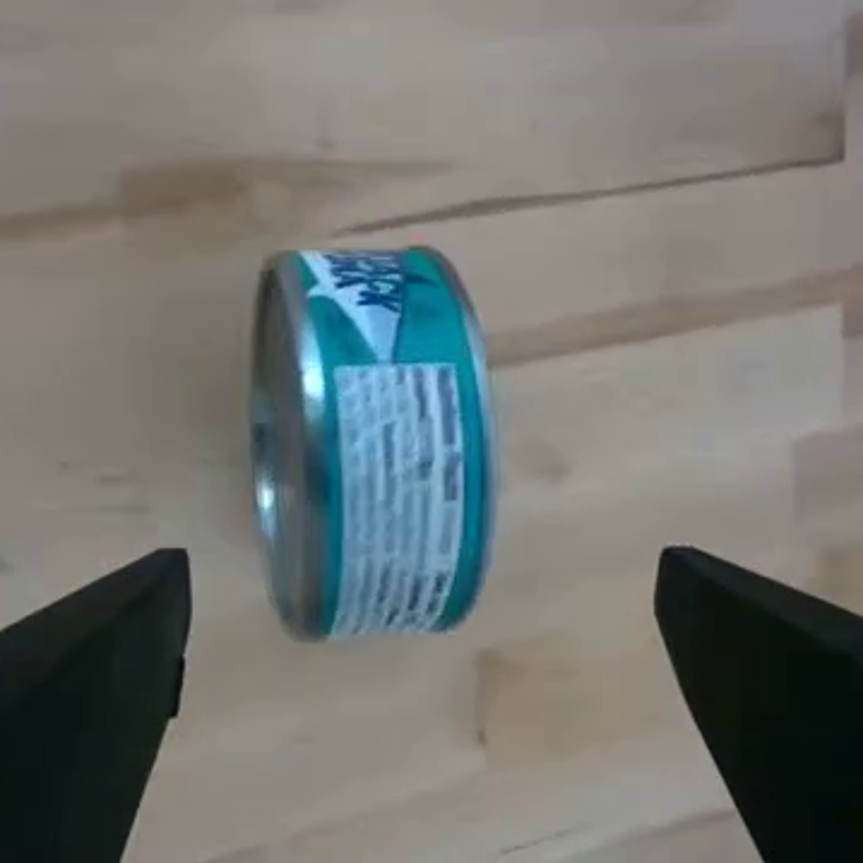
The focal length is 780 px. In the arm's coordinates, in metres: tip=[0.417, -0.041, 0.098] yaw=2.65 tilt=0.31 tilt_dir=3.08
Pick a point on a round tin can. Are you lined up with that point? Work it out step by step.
Round tin can: pixel (368, 393)
Where the gripper would land: (379, 523)
Error right in the image ≈ 0.000 m
Error up in the image ≈ 0.021 m
Image right, in the arm's axes = (cos(yaw), sin(yaw)) = (cos(2.65), sin(2.65)) = (-0.882, 0.472)
Image up, in the arm's axes = (-sin(yaw), cos(yaw)) = (-0.472, -0.882)
Move = error right × image right + error up × image up = 0.000 × (-0.882, 0.472) + 0.021 × (-0.472, -0.882) = (-0.010, -0.019) m
New position = tip + move = (0.417, -0.041) + (-0.010, -0.019) = (0.407, -0.060) m
Length of the move = √((-0.010)² + (-0.019)²) = 0.021 m
Lined up (within 0.02 m)? 0.021 ≥ 0.02, so no
